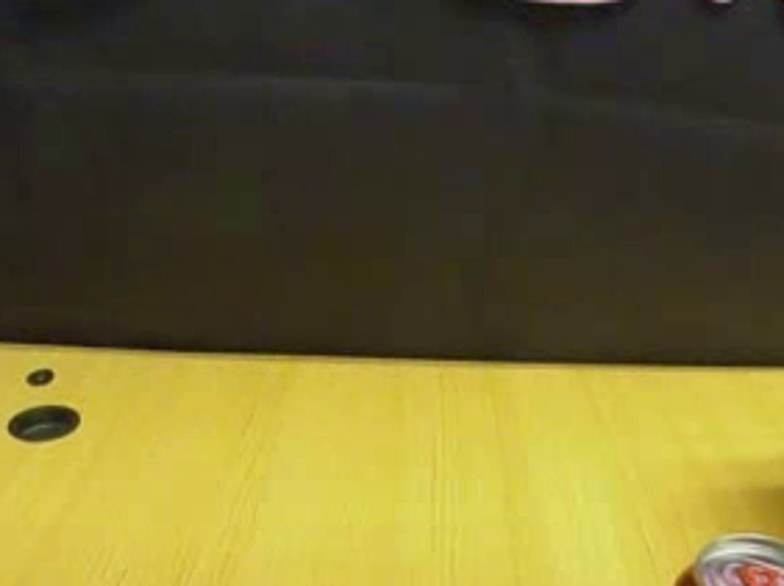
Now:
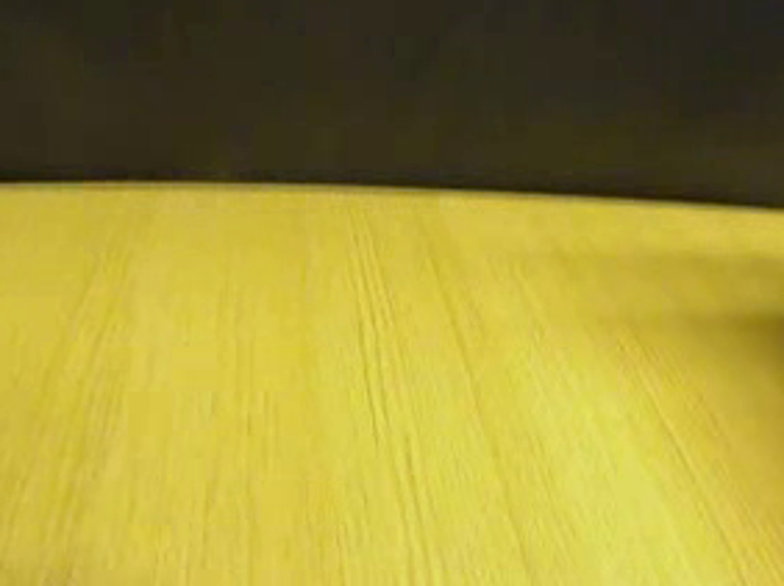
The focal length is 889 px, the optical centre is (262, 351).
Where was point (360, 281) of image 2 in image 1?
[436, 427]
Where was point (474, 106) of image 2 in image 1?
[526, 297]
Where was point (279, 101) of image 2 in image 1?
[383, 295]
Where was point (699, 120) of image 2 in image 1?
[705, 297]
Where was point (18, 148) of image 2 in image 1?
[195, 325]
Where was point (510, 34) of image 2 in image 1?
[547, 244]
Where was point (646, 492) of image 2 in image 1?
[614, 570]
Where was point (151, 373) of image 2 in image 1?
[284, 486]
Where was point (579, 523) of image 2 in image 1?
out of view
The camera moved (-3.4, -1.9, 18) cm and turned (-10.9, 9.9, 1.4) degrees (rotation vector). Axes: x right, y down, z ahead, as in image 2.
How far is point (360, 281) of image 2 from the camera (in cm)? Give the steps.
In image 1: (436, 427)
Lens distortion: too large to triangulate
Estimated depth ≈ 44.3 cm
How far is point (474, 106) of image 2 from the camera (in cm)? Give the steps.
In image 1: (526, 297)
Lens distortion: too large to triangulate
Estimated depth ≈ 46.2 cm
